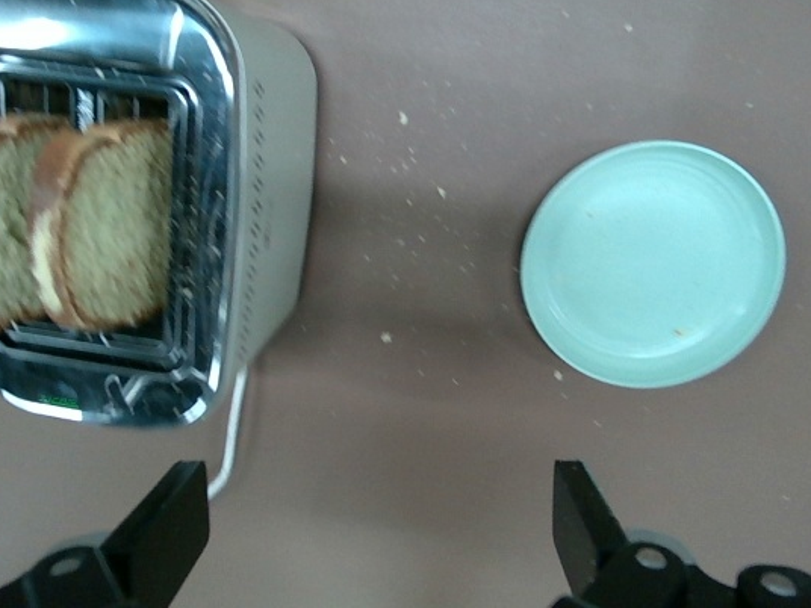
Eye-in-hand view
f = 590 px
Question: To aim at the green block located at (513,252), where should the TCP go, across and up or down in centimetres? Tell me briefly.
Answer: I can't tell, because I don't see any green block.

